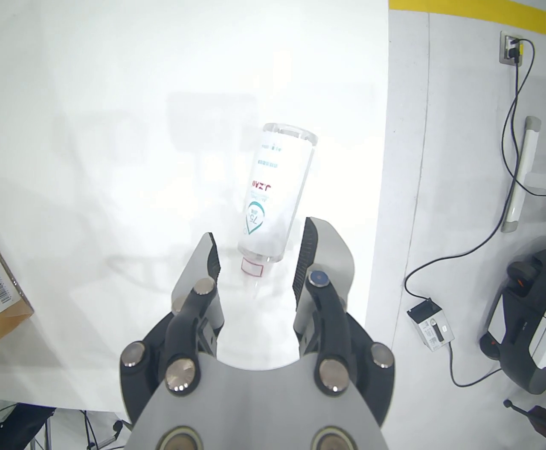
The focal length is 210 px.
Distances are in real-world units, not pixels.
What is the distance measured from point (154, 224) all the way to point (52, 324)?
178 mm

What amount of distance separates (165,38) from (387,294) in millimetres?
1094

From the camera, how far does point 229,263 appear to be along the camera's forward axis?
19.5 centimetres

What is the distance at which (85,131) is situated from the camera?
156 millimetres

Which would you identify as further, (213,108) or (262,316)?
(262,316)

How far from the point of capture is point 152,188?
172 millimetres

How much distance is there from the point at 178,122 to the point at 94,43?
83mm

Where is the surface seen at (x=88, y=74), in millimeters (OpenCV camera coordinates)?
(-131, -115, 143)

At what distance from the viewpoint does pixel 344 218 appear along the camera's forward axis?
0.605 feet

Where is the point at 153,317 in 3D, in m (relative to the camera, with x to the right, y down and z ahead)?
(-0.114, 0.095, 0.213)

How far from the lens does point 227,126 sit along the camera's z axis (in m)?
0.16

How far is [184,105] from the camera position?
0.502 feet

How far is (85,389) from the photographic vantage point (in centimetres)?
24.4

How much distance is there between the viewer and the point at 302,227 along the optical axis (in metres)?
0.19

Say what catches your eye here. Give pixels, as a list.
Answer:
- clear cylindrical plastic bottle (277, 188)

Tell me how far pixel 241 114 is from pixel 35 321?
0.31 m

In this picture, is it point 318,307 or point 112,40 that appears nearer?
point 318,307

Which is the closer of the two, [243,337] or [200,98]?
[200,98]
